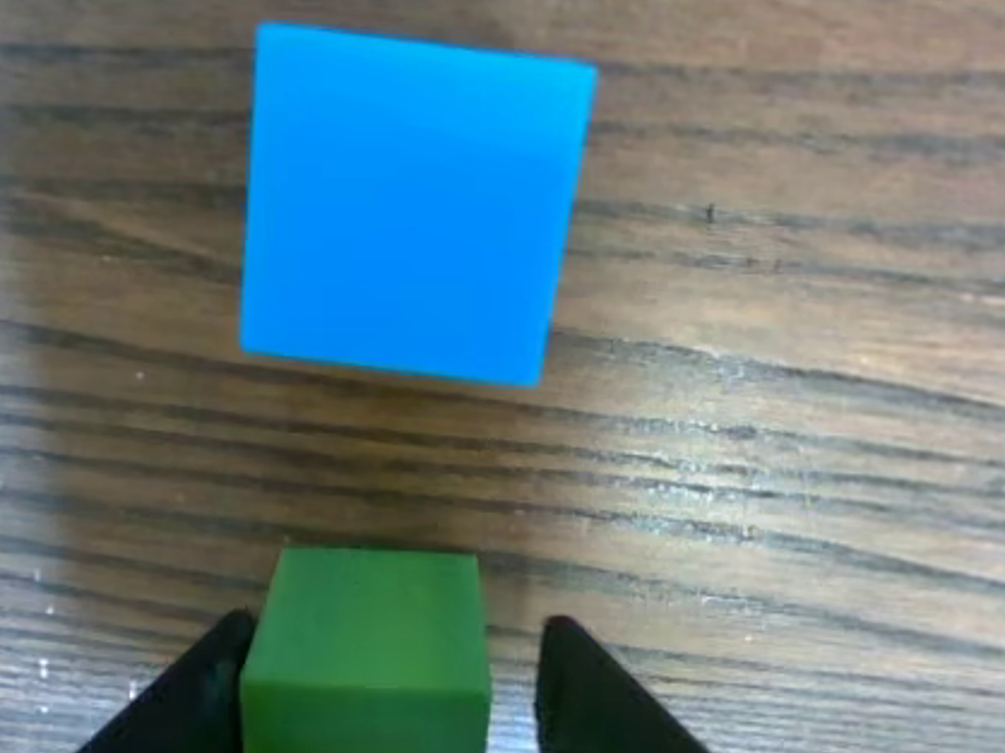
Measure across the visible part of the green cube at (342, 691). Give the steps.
Actual size ≈ 2.5 cm
Edges: (241, 691), (489, 691)
Size in the image = 489 − 241 = 248 px
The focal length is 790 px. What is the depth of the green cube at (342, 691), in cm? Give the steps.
Distance = focal length × actual size / size in the image = 790 × 2.5 / 248 = 8.0 cm
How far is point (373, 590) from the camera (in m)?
0.09
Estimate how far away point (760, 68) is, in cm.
8.2
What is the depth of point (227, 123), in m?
0.09
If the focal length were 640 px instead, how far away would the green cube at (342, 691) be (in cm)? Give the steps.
Distance = focal length × actual size / size in the image = 640 × 2.5 / 248 = 6.5 cm
